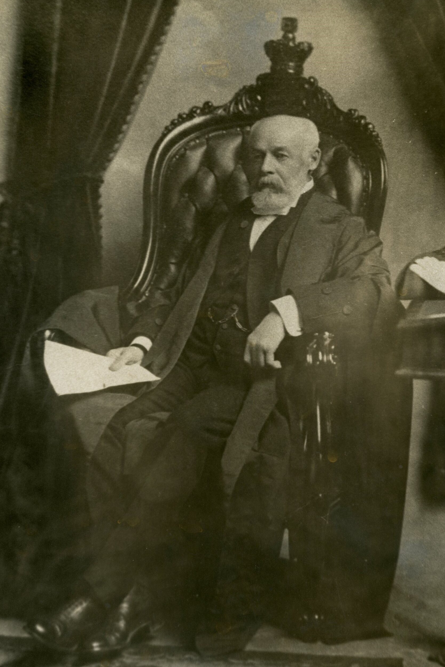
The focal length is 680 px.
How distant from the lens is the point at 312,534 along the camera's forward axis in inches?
116

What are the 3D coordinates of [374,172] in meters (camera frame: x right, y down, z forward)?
(0.76, -0.80, 3.40)

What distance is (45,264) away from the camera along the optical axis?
133 inches

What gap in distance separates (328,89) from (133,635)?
2.70m

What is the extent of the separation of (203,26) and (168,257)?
1.17 metres

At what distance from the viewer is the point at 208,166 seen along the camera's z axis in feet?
11.3

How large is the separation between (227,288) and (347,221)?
660 mm

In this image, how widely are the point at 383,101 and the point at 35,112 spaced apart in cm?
173

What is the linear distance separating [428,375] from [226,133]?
1.54 meters

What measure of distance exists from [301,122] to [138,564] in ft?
7.21

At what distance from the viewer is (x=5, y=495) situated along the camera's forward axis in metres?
3.16

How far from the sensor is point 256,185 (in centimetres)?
335

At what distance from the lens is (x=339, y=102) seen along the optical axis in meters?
3.40

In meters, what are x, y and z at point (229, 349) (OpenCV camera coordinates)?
(0.03, 0.07, 3.19)

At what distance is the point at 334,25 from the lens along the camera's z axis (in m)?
3.42

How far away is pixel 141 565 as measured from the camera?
9.76 ft

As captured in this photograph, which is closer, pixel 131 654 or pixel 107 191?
pixel 131 654

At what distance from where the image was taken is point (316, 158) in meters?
3.35

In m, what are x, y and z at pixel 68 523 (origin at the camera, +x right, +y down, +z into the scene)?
(-0.69, 0.85, 3.06)
